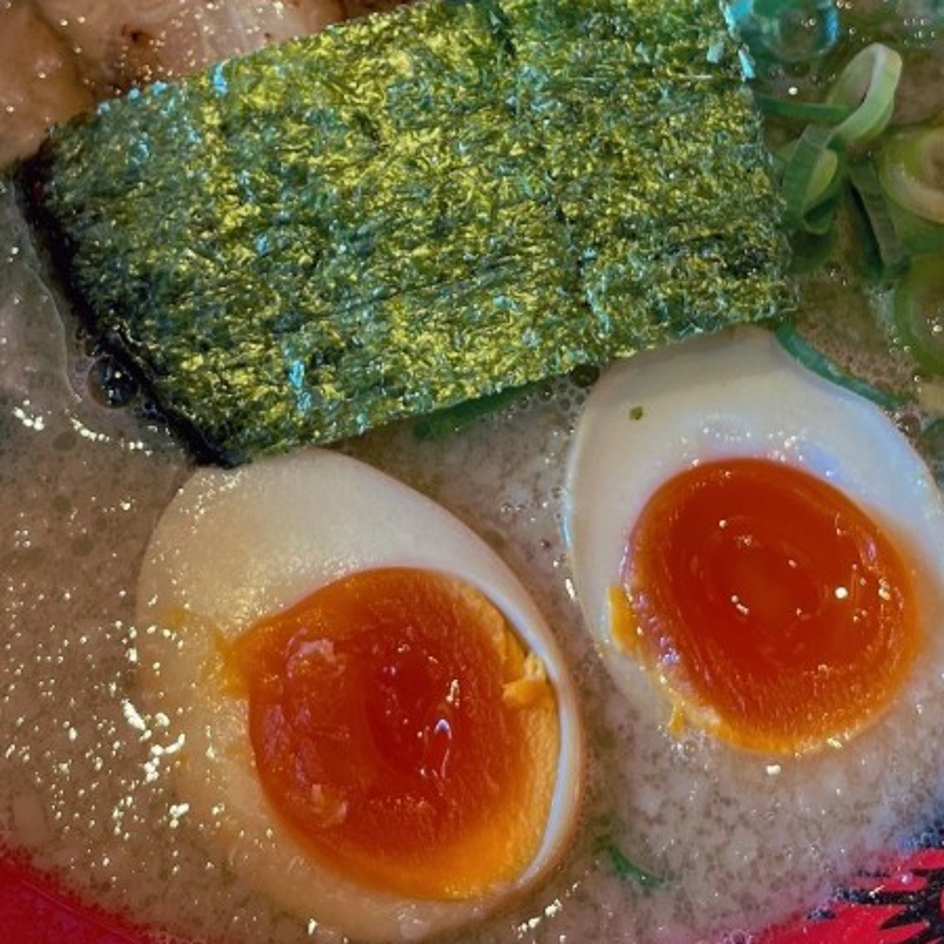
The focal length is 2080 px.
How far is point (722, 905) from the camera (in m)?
0.203
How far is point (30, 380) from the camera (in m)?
0.220
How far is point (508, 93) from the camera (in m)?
0.213
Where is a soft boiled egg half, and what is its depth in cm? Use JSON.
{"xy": [355, 695], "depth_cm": 20.4}
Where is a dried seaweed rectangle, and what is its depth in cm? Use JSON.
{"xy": [424, 204], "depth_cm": 21.1}
